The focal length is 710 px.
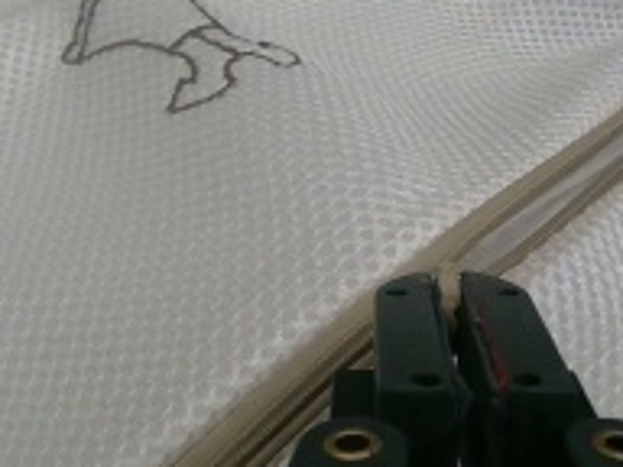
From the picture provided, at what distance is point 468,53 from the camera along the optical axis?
25.7 cm

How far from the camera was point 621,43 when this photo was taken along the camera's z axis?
9.89 inches

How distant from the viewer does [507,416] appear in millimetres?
75

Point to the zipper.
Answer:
[614, 150]

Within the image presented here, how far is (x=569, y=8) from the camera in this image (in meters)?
0.264
